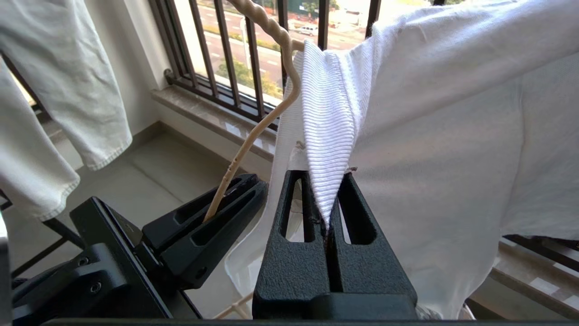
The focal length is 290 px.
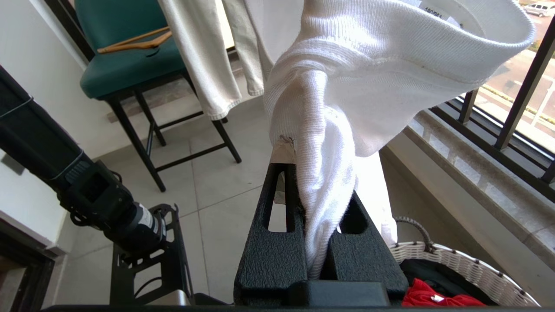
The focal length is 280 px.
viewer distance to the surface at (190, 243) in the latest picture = 46.0 inches
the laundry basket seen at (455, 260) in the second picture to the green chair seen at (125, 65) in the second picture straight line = 45.8 inches
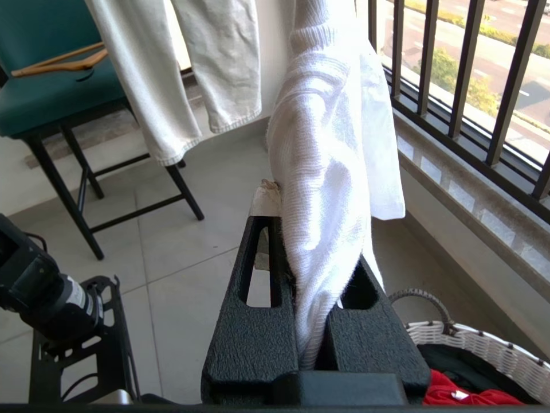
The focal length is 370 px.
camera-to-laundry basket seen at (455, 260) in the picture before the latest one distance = 23.8 inches
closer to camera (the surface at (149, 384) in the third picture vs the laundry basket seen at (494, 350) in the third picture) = The laundry basket seen at (494, 350) in the third picture
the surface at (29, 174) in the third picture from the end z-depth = 26.7 inches
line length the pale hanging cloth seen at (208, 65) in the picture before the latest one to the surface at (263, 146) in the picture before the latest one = 27.4 inches
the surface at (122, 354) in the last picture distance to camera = 21.3 inches
